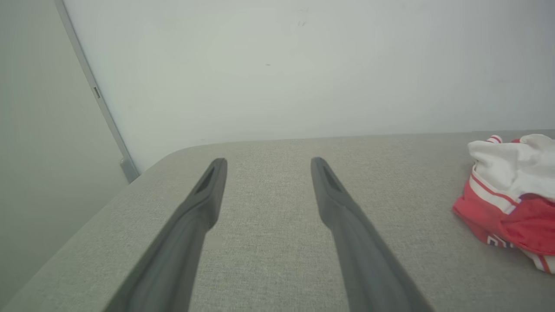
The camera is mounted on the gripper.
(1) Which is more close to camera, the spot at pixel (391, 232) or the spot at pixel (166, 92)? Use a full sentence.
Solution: Of the spot at pixel (391, 232) and the spot at pixel (166, 92), the camera is closer to the spot at pixel (391, 232).
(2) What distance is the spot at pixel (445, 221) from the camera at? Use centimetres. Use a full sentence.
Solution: From the viewpoint of this photo, the spot at pixel (445, 221) is 24.2 cm away.
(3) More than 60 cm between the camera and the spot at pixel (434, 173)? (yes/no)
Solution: No.
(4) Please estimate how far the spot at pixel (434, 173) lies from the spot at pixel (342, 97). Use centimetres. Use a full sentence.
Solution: The actual distance between the spot at pixel (434, 173) and the spot at pixel (342, 97) is close to 38.2 cm.
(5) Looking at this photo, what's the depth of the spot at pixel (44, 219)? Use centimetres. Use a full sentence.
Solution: Along the camera's viewing axis, the spot at pixel (44, 219) is 56.0 cm out.
